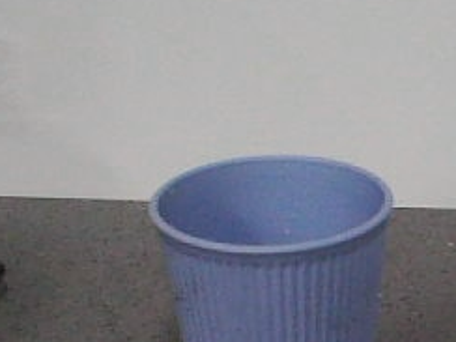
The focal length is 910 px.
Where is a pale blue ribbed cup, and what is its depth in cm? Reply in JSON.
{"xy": [292, 275], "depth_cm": 27.6}
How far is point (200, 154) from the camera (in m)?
0.571
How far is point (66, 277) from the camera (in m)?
0.487
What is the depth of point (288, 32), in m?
0.531
